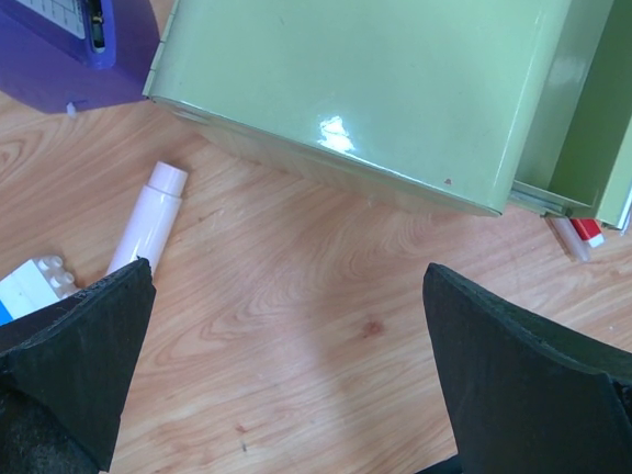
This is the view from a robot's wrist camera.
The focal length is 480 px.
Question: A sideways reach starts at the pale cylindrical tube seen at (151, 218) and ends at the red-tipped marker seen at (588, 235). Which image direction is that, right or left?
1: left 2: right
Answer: 2

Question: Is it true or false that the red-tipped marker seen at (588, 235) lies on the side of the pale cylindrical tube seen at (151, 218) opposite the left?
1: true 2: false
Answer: 1

